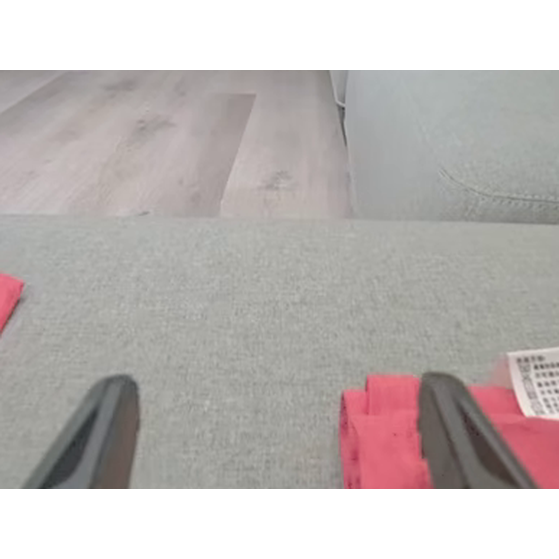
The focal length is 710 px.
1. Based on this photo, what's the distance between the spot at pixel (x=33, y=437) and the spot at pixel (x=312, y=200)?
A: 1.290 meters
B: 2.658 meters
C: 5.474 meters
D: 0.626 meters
A
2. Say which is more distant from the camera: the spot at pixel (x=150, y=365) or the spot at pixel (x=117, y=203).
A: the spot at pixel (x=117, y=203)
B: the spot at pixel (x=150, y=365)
A
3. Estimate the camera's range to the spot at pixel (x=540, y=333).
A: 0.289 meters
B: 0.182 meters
A
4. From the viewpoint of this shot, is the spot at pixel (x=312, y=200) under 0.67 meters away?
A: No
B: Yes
A
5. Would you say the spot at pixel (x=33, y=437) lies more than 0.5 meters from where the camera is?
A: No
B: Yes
A
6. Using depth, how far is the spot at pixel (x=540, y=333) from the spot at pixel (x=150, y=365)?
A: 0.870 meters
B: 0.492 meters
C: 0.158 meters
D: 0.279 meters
C
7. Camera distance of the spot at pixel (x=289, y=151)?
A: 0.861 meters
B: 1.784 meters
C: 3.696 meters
B
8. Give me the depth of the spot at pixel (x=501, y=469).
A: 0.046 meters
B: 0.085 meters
B
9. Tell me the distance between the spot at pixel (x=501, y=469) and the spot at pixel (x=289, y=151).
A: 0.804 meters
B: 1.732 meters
B
